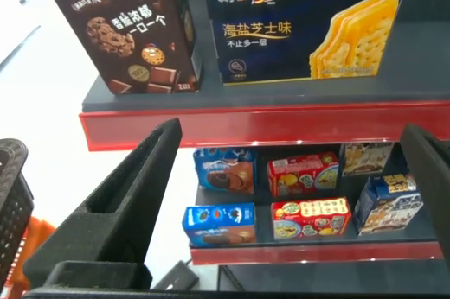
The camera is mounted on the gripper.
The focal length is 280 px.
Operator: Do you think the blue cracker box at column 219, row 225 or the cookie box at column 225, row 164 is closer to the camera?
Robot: The blue cracker box sits closer.
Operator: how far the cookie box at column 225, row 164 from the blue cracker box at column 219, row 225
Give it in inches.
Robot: roughly 5.4 in
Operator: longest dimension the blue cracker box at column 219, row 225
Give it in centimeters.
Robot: Probably 13.0 cm.
